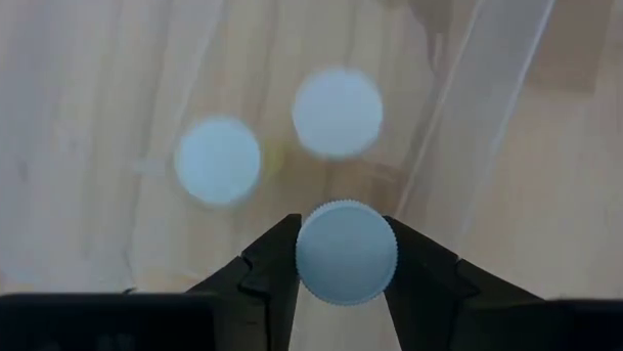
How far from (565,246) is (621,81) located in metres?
0.08

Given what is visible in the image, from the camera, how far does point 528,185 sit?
149mm

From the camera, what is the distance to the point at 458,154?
15.1cm

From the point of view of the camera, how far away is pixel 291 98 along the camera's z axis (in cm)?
15.5

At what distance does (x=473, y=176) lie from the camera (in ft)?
0.49

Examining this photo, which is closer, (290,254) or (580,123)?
(290,254)

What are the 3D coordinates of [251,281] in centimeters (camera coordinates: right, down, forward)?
(-1.2, 2.0, 6.3)

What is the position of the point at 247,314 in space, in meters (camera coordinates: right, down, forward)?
(-0.009, 0.020, 0.048)

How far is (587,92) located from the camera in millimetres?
146

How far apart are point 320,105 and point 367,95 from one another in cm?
1.2

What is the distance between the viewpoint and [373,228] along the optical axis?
0.08 meters

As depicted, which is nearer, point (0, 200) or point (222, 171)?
point (222, 171)

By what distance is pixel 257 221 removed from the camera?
0.515 feet

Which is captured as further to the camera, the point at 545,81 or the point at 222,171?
the point at 545,81

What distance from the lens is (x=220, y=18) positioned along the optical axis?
0.513 ft

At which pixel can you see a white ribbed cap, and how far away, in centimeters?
[345,254], 7.5 centimeters

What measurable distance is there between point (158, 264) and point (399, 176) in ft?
0.40

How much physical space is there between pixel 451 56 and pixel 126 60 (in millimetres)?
154
